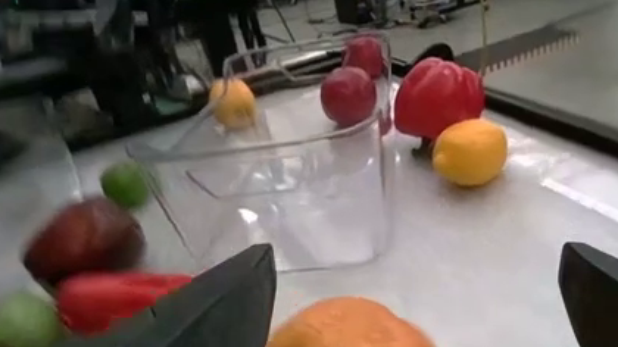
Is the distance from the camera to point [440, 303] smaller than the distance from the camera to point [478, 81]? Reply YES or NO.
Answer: YES
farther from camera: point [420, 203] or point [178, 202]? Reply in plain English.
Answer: Farther: point [420, 203]
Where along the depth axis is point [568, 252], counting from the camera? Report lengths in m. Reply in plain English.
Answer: Looks like 0.097 metres.
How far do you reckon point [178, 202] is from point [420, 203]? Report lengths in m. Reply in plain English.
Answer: ~0.185 metres
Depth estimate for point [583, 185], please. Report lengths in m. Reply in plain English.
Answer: About 0.356 metres from the camera.
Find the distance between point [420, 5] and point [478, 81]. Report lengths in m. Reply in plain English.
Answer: Around 4.456 metres, point to point.
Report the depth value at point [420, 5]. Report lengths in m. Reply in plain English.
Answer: About 4.511 metres from the camera.
